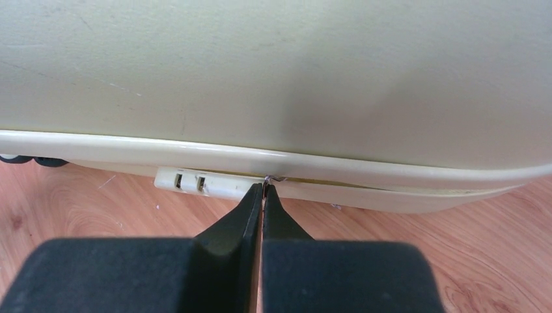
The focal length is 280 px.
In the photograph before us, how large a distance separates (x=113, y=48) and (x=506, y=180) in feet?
0.515

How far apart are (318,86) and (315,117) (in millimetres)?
13

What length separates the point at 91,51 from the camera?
8.6 centimetres

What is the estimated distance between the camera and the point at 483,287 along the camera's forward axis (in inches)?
7.84

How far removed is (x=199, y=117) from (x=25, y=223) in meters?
0.314

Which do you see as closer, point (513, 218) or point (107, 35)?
point (107, 35)

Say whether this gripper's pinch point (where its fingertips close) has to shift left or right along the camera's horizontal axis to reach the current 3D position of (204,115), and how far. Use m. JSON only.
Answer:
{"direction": "left", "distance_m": 0.020}

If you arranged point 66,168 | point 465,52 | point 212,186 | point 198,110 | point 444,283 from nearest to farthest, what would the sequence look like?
point 465,52
point 198,110
point 212,186
point 444,283
point 66,168

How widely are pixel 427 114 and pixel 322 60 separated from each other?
0.137 ft

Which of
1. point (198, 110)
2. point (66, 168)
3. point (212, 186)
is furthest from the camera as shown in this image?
point (66, 168)

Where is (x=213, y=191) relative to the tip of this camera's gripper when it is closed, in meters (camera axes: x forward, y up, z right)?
(0.025, -0.003, -0.032)

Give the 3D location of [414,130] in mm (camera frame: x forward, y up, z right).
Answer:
(100, 9, 51)

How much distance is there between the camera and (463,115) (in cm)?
9.3

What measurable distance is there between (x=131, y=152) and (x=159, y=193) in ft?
0.552

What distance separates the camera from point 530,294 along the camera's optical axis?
19.3 centimetres

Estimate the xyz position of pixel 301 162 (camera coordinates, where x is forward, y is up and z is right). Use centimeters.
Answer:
(11.6, -0.3, 1.1)

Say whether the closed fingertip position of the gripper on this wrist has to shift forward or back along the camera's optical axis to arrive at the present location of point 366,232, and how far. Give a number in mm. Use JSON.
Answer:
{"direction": "forward", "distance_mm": 80}

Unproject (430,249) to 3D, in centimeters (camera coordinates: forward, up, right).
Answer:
(21.5, -7.3, 12.2)

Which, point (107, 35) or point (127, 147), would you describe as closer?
point (107, 35)

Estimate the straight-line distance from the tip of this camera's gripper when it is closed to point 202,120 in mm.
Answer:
58

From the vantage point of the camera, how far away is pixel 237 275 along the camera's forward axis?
0.052 metres

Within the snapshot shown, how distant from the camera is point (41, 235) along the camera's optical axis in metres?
0.284

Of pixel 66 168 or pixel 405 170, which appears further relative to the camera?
pixel 66 168

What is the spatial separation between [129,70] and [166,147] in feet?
0.120

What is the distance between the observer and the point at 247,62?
0.084m

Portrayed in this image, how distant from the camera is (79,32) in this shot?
0.082m

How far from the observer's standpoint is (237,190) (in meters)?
0.167
